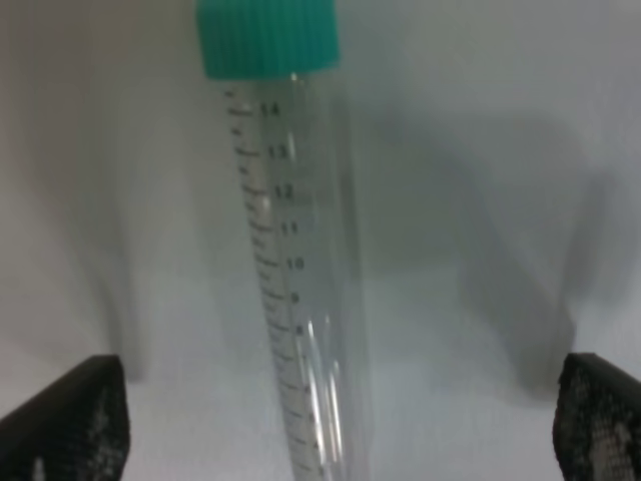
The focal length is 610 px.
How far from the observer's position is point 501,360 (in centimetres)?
12.6

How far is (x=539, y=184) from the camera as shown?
112mm

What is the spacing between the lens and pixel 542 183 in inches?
4.40

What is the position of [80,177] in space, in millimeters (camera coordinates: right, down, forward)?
(-44, -12, 112)

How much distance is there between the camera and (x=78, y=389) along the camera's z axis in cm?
10.1

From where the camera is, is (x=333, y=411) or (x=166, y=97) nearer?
(x=166, y=97)

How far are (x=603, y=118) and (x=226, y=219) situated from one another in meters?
0.069

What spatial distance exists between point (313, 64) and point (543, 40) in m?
0.039

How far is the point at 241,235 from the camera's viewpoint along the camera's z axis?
0.116 metres

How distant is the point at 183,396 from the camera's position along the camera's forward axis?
0.426 feet

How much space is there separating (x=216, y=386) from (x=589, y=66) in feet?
0.307

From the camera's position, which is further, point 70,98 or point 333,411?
point 333,411

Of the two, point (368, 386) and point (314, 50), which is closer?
point (314, 50)

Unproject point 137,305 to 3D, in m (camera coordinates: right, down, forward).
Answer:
(-0.037, 0.013, 0.121)

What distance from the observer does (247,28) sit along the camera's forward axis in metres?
0.094

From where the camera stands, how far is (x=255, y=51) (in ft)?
0.312

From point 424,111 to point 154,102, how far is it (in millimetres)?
47
